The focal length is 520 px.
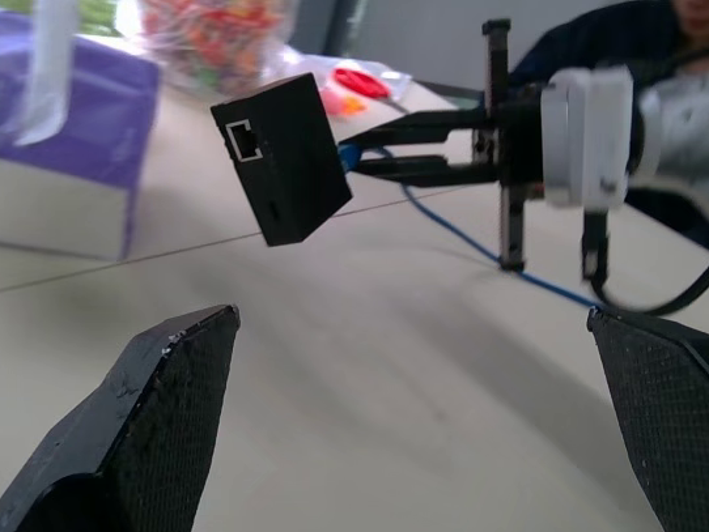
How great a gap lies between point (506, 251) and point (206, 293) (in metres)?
0.173

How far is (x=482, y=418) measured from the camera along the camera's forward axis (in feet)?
0.894

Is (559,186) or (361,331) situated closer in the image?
(559,186)

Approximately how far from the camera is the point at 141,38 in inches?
16.73

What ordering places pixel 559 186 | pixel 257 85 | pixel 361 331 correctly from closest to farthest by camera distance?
pixel 559 186 < pixel 361 331 < pixel 257 85

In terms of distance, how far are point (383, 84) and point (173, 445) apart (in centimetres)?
74.9

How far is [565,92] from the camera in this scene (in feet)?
0.752

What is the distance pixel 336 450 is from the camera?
230mm

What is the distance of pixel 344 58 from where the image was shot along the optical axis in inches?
34.04

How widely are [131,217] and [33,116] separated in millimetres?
65

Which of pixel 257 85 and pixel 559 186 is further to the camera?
pixel 257 85

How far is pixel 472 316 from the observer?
351mm

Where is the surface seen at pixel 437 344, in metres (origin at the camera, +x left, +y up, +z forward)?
(-0.051, -0.048, 0.315)

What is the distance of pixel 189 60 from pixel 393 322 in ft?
0.931

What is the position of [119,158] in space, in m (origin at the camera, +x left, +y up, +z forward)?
(0.107, 0.049, 0.240)

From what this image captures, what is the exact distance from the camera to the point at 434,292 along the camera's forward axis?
362 mm

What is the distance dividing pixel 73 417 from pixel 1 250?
25.4 centimetres

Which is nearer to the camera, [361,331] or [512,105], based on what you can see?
[512,105]

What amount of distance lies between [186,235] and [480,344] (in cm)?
19.7

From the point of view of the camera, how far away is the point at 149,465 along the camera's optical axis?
64 mm

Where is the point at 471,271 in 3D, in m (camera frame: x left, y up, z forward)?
(-0.091, -0.004, 0.401)

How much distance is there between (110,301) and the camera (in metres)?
0.264

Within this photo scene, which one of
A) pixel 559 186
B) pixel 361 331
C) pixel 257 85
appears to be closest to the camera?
pixel 559 186
